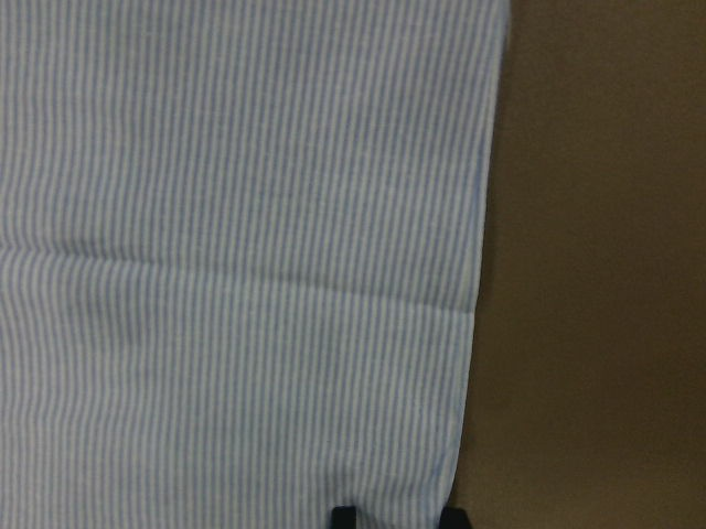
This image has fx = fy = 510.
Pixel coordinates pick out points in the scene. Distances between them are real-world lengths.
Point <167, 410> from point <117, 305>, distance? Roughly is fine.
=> 35 millimeters
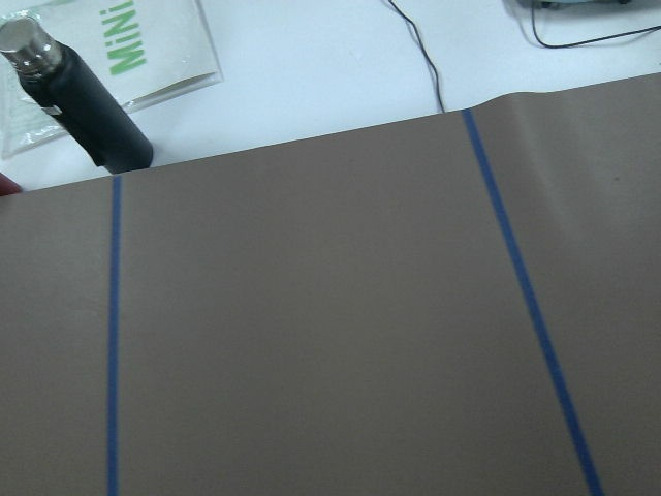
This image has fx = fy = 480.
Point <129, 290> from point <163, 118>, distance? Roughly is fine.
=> 313 millimeters
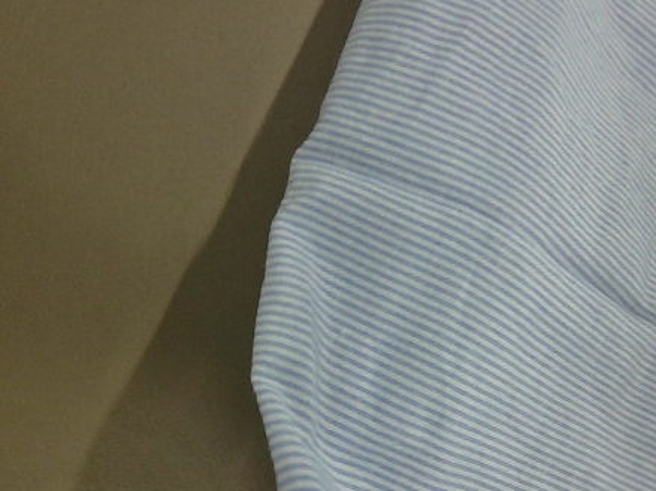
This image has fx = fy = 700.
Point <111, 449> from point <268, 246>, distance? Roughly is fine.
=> 68 millimeters
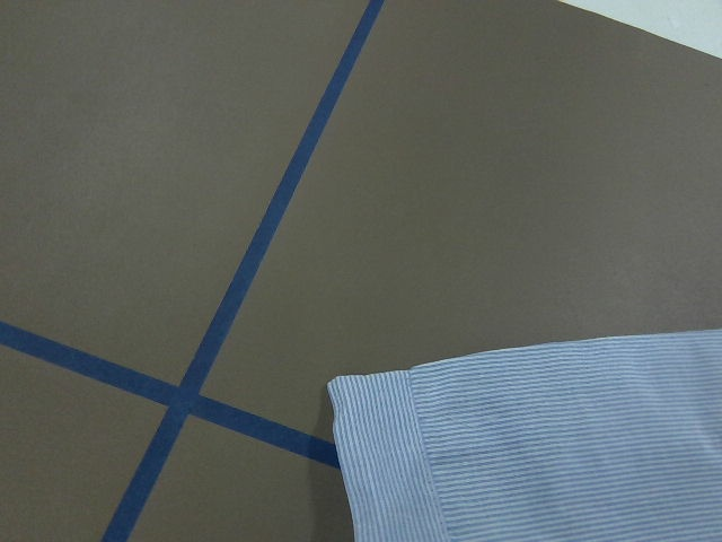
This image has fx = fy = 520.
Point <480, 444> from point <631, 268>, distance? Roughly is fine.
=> 153 millimeters
